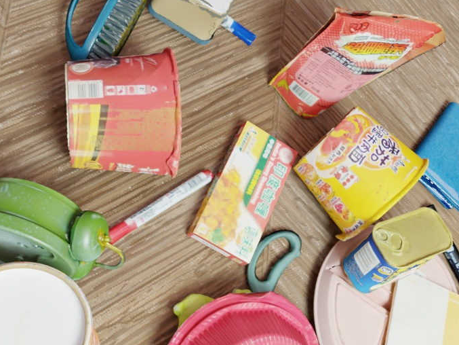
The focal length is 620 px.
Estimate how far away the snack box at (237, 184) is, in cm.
73.9
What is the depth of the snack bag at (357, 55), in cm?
72.3
